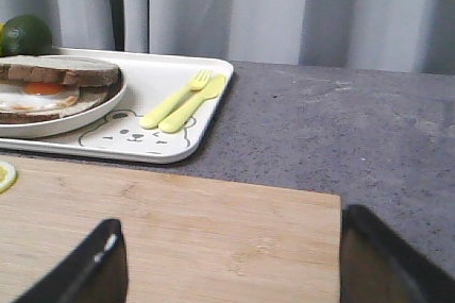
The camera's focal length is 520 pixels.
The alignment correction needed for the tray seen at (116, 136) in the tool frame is 12 centimeters to the left and 15 centimeters down.
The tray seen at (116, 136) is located 44 centimeters from the end effector's fingertips.
